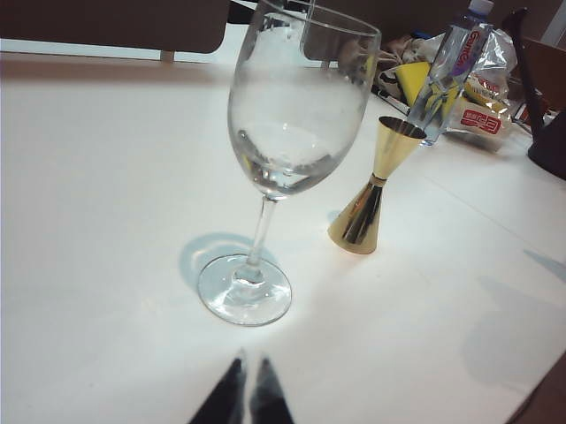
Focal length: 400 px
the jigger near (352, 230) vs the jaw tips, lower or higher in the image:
higher
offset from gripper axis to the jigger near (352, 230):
right: 6.6 cm, down: 12.2 cm
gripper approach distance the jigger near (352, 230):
26.5 cm
